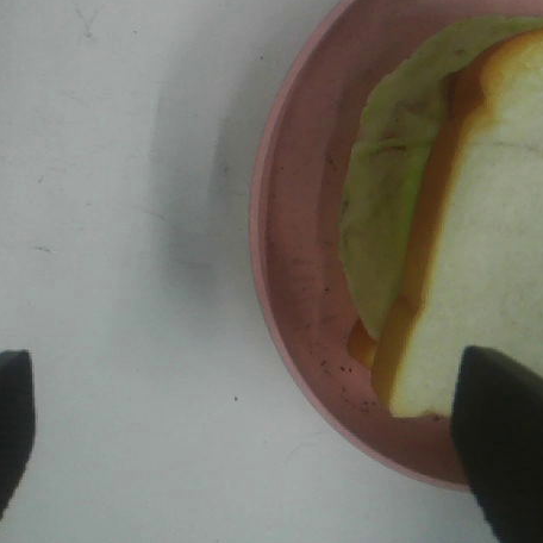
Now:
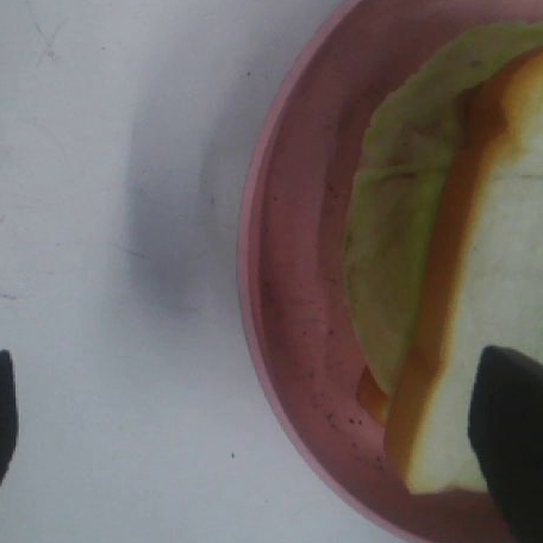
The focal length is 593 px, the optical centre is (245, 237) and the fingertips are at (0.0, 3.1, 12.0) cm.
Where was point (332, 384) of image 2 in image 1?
[327, 335]
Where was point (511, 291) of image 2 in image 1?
[484, 242]
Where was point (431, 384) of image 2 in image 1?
[413, 321]
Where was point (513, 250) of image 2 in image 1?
[487, 207]
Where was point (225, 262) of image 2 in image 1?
[236, 224]
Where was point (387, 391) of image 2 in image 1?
[375, 336]
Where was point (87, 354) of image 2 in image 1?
[111, 304]
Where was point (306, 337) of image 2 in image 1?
[305, 293]
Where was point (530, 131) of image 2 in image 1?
[503, 105]
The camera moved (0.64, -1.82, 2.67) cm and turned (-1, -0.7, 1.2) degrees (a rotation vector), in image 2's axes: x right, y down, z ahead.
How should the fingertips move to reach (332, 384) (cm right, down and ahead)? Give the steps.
Same point in image 1: (327, 335)
Lens distortion: small
Without the rotation = (327, 335) rotated by (1, 0.7, -1.2) degrees = (336, 323)
Disparity in y = 323 - 384 = -61 px
Pixels from centre = 323 - 237 = 86 px
Depth = (focal length * move down - pixels from centre * move ahead) / disparity = (593 * (-1.82) - 86 * 2.67) / (-61) = (-1079.26 - 229.62) / (-61) = -1308.88 / (-61) = 21.5 cm
Right of the camera = (x - centre x) * depth / focal length = (332 - 245) * 21.5 / 593 = 3.2 cm
Down from the camera = (y - centre y) * depth / focal length = (384 - 237) * 21.5 / 593 = 5.3 cm
Offset = (right, down, depth) - fingertips = (3.2, 5.3, 21.5) - (0.0, 3.1, 12.0) = (3.2, 2.2, 9.5) cm
Between the fingers? no
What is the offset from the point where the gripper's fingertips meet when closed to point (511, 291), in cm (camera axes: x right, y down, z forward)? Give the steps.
Same point in image 1: (484, 242)
Lens distortion: small
Without the rotation = (484, 242) rotated by (1, 0.7, -1.2) degrees = (492, 227)
Disparity in y = 227 - 291 = -64 px
Pixels from centre = 227 - 237 = -10 px
Depth = (focal length * move down - pixels from centre * move ahead) / disparity = (593 * (-1.82) - (-10) * 2.67) / (-64) = (-1079.26 - (-26.7)) / (-64) = -1052.56 / (-64) = 16.4 cm
Right of the camera = (x - centre x) * depth / focal length = (511 - 245) * 16.4 / 593 = 7.4 cm
Down from the camera = (y - centre y) * depth / focal length = (291 - 237) * 16.4 / 593 = 1.5 cm
Offset = (right, down, depth) - fingertips = (7.4, 1.5, 16.4) - (0.0, 3.1, 12.0) = (7.4, -1.6, 4.4) cm
Between the fingers? no
